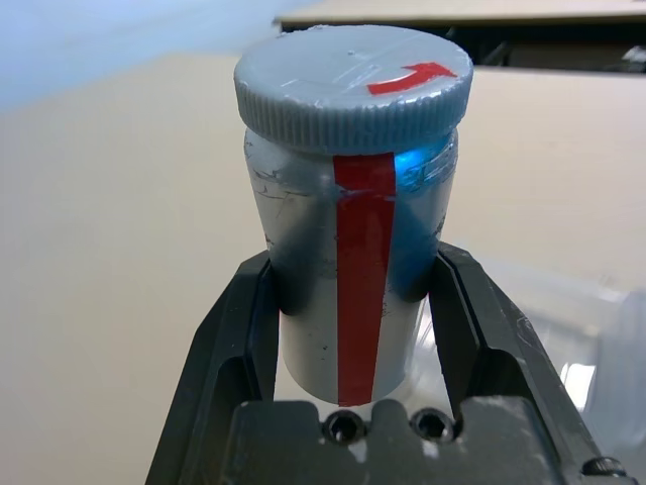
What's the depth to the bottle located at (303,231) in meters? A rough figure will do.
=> Roughly 0.09 metres
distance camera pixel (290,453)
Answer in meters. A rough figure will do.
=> Roughly 0.06 metres
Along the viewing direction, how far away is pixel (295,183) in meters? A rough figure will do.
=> Roughly 0.08 metres
